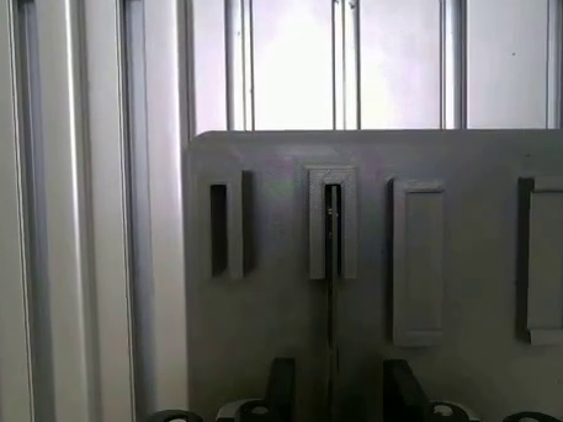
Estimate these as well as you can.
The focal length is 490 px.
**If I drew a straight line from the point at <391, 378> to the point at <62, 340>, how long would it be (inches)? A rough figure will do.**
5

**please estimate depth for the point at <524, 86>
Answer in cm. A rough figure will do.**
18

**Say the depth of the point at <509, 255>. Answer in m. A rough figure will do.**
0.17

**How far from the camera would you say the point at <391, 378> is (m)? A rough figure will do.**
0.13

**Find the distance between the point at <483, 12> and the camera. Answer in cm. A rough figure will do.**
18

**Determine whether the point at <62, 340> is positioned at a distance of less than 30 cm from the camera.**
Yes

